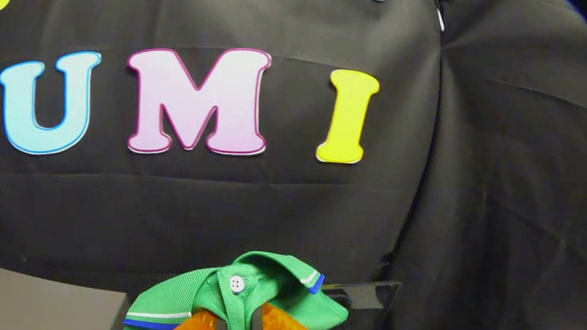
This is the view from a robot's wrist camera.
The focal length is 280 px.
1. Find the depth of the point at <448, 248>. (Unit: cm)
about 75.0 centimeters
2. At what distance from the camera does the point at <12, 180> appear in cm?
about 49.9 centimeters
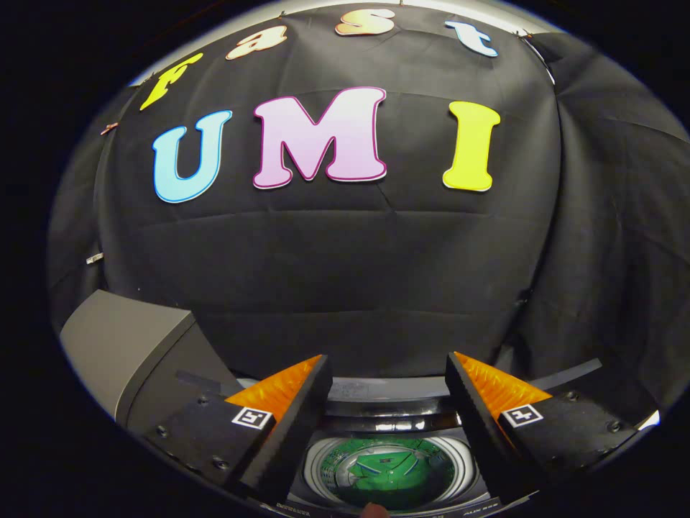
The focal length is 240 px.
3. Find the depth of the point at <219, 376>. (Unit: cm)
about 24.4 centimeters
4. At what distance from the camera does the point at <384, 189> appear in cm?
about 56.0 centimeters
